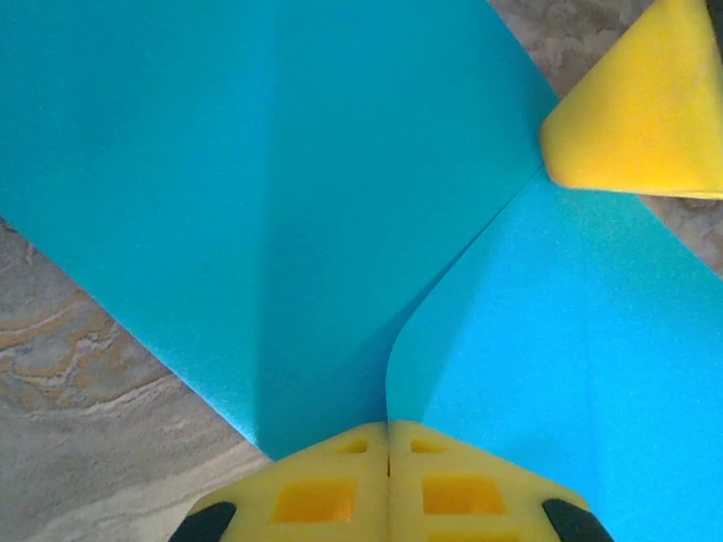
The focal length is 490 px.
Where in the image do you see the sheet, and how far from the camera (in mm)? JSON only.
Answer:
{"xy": [284, 178], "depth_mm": 91}

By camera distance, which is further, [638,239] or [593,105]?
[638,239]

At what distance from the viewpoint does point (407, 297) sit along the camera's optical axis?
0.097 m

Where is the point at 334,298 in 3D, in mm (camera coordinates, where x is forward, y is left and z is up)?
(93, 5, -5)

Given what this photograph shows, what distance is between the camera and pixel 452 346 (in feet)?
0.325

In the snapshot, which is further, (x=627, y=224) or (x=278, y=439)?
(x=627, y=224)

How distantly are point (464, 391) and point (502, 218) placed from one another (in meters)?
0.037

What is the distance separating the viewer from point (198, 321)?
86 millimetres

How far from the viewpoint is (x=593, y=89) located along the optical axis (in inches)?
3.52

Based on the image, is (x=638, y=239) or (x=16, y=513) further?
(x=638, y=239)

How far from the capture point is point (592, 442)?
4.24 inches

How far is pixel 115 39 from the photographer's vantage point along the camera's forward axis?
8.3cm

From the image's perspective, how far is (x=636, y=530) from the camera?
110mm

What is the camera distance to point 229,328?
0.087 meters

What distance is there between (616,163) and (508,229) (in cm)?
2.4

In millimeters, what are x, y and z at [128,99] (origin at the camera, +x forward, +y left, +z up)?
(83, 39, 29)

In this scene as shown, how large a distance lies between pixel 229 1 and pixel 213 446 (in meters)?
0.080

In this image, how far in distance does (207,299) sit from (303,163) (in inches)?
1.19
